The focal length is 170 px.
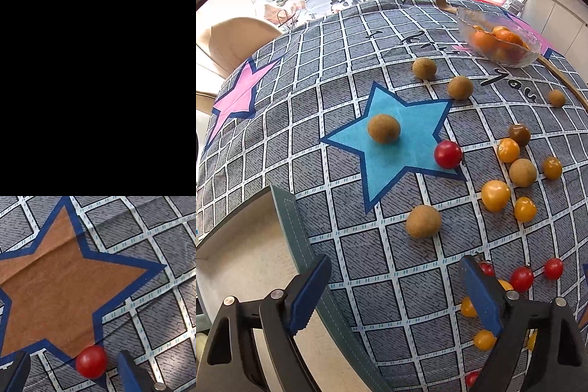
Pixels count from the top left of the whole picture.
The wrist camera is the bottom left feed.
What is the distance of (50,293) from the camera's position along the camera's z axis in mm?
124

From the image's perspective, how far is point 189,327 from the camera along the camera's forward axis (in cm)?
11.9

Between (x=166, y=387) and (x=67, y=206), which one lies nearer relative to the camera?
(x=166, y=387)

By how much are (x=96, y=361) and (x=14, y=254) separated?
0.107 metres

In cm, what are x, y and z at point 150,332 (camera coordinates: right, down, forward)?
(4.1, 2.8, 12.1)

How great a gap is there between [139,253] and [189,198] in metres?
0.086

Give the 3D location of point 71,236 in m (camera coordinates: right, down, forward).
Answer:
(-0.019, -0.045, 0.126)

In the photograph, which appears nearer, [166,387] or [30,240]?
[166,387]

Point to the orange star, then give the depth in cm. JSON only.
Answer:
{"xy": [55, 292], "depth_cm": 12.4}

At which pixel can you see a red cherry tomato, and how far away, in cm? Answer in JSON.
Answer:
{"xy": [92, 361], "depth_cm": 10.7}

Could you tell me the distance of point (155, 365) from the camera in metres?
0.118

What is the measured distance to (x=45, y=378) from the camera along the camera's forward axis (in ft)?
0.393

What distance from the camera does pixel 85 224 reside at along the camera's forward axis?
0.414 feet

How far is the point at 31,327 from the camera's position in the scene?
123mm

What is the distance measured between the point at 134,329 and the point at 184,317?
4.4 cm

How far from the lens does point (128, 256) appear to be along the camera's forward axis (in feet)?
0.409

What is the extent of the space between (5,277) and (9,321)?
37 mm

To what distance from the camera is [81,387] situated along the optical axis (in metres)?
0.119
